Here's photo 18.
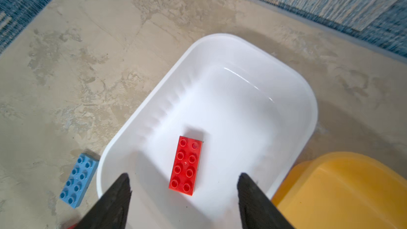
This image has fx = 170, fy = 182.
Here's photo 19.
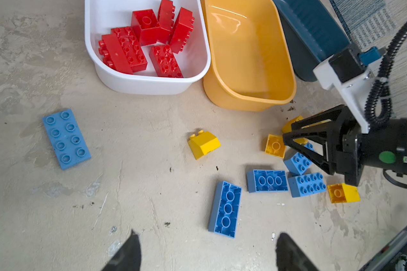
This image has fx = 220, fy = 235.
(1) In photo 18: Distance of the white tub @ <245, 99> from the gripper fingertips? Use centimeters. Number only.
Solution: 18.3
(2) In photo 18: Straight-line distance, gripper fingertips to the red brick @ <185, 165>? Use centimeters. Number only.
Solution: 12.7
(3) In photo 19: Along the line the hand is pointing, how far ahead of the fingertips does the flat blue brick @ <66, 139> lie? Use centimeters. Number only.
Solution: 16.0
